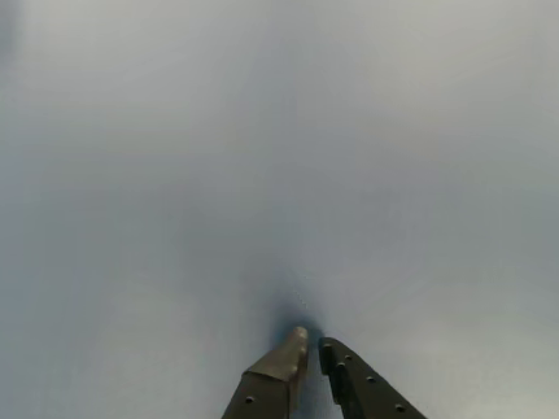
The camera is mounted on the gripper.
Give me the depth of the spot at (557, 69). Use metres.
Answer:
0.155 metres
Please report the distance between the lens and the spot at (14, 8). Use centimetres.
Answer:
15.7 centimetres
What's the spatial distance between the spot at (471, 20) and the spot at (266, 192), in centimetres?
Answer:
7.8 centimetres
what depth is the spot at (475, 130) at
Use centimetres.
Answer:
15.3 centimetres
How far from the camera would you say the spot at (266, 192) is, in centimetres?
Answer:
15.0 centimetres
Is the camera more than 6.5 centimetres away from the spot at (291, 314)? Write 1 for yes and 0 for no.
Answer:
1
